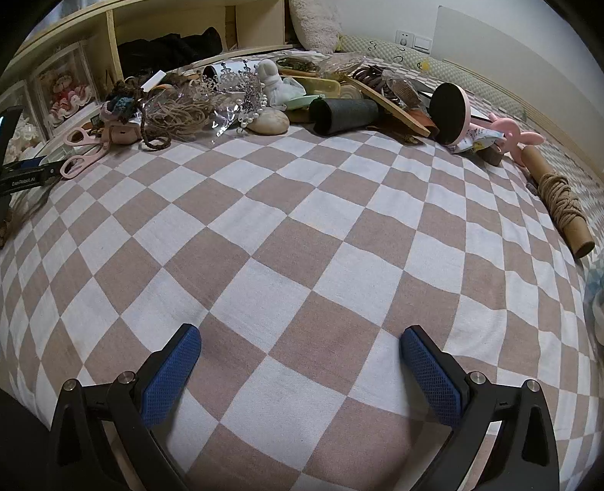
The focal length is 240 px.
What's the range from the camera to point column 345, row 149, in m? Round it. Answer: 0.23
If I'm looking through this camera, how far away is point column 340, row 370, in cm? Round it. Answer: 9
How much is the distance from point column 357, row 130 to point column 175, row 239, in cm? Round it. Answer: 25
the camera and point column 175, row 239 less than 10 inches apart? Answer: Yes
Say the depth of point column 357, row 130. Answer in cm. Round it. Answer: 27
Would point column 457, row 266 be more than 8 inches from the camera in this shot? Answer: No
